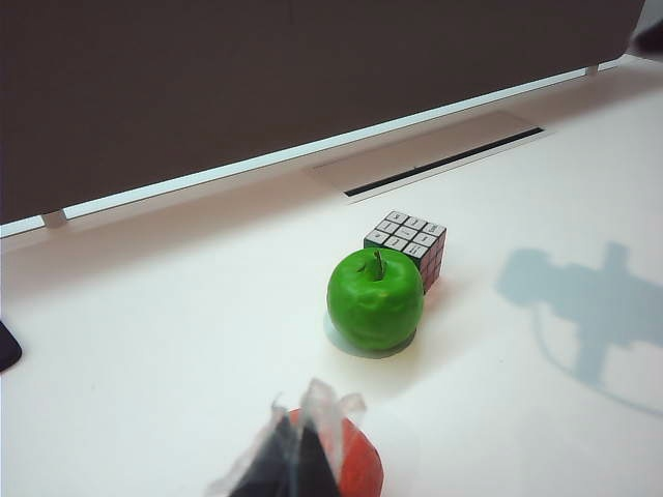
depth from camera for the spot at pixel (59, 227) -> 0.545 m
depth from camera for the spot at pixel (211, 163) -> 0.603 m
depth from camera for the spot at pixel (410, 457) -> 0.318 m
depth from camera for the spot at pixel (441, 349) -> 0.392 m
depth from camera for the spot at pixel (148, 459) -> 0.319 m
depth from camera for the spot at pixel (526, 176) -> 0.628 m
